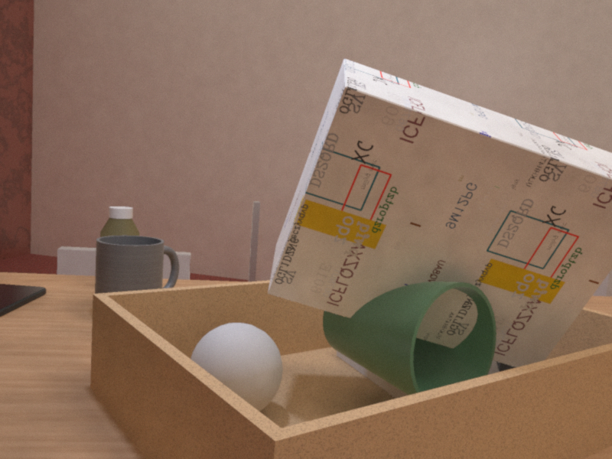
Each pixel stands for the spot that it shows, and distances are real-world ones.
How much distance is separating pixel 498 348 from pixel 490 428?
0.12m

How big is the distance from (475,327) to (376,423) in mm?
185

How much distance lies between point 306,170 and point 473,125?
122 mm

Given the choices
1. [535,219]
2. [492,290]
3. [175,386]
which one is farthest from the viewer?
[492,290]

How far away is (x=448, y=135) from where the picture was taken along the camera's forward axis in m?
0.36

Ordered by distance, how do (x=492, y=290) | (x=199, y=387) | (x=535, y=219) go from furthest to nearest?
(x=492, y=290) → (x=535, y=219) → (x=199, y=387)

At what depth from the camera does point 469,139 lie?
14.09 inches

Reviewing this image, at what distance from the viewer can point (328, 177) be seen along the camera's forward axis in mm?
375

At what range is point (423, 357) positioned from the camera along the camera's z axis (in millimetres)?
453

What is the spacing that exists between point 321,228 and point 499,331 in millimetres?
159

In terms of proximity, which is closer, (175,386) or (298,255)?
(175,386)

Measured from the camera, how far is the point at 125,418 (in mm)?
386

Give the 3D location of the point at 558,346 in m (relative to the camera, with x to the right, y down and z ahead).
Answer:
(0.233, 0.108, 0.532)

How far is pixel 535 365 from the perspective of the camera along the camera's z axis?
1.161 ft

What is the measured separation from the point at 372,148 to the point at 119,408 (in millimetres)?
245

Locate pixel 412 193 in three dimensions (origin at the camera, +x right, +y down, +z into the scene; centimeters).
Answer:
(7.0, -2.4, 37.8)

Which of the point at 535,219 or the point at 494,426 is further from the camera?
the point at 535,219

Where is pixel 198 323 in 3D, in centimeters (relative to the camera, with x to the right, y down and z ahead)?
(-9.1, 8.0, 49.2)

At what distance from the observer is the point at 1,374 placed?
466 millimetres

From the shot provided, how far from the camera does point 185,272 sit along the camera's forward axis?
2236 millimetres

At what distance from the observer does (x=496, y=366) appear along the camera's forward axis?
494 mm

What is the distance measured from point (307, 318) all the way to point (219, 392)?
28.4cm
